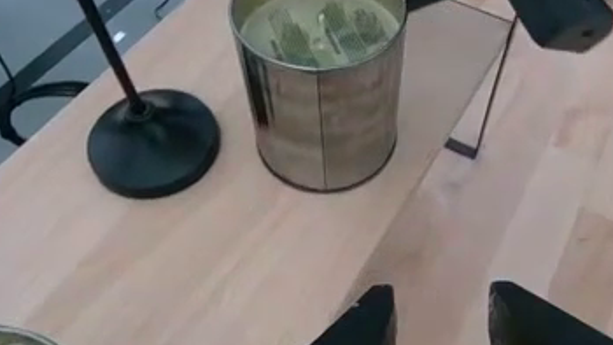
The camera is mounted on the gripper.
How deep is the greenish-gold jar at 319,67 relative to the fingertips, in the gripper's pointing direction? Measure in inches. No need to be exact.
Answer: ~5 in
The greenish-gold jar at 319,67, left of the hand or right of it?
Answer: left
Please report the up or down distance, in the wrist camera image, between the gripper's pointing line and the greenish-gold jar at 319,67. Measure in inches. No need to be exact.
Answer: up 1 in
